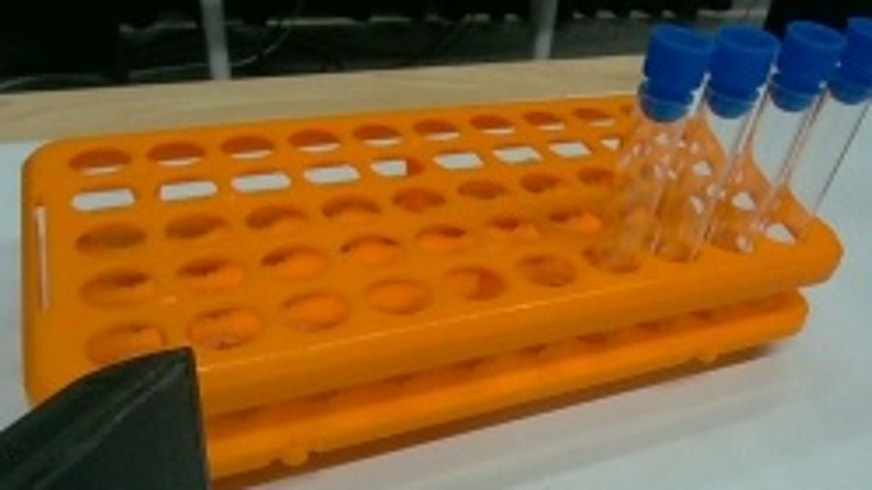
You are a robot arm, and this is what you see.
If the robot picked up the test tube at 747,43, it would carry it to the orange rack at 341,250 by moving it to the left in the frame.
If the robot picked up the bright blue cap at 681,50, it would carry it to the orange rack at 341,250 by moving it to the left in the frame.
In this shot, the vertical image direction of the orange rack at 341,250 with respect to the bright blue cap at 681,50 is down.
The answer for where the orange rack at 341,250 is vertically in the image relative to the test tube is down.
